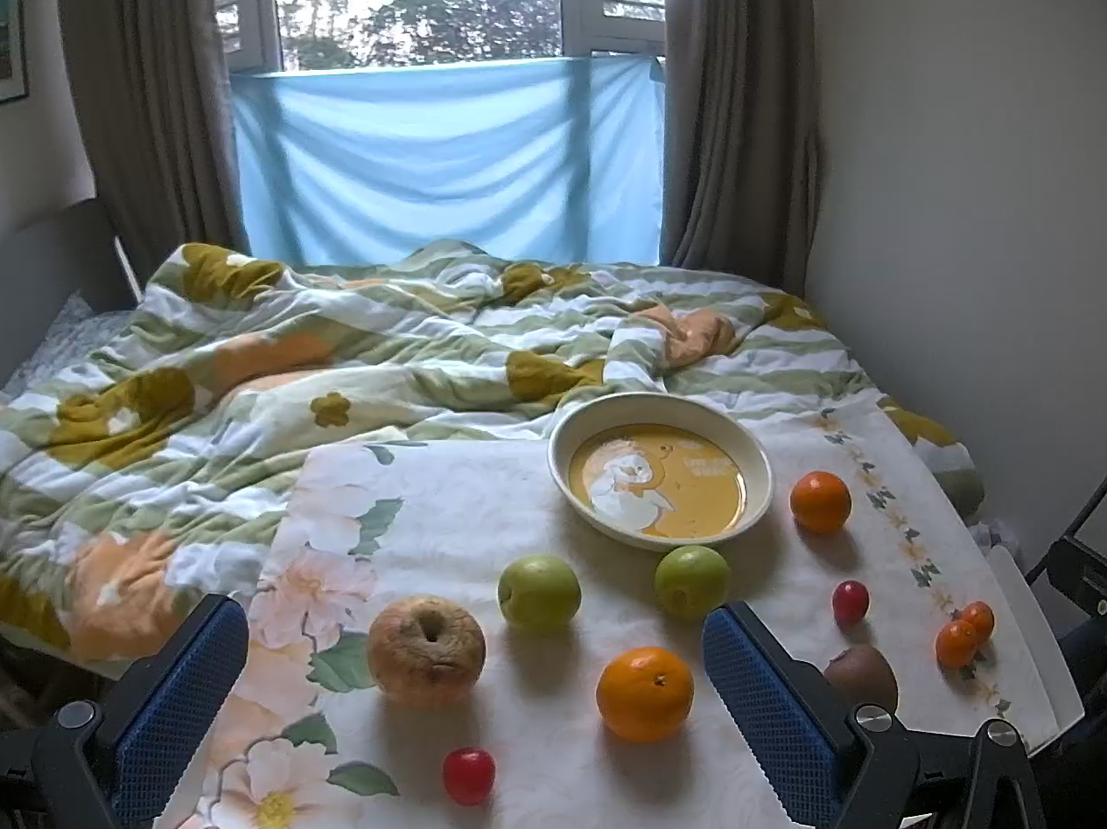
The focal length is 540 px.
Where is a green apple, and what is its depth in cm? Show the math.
Position in the image: (536, 592)
Edge pixels: (498, 592), (580, 592)
Size in the image = 580 - 498 = 82 px
Physical size ≈ 5.4 cm
Distance from the camera = focal length * physical size / size in the image = 540 * 5.4 / 82 = 35.6 cm
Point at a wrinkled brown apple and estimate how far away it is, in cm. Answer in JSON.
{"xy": [425, 647], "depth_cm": 28.5}
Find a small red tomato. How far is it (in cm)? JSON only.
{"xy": [469, 769], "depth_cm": 25.7}
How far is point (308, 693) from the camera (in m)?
0.319
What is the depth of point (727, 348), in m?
1.019
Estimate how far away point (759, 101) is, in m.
1.131
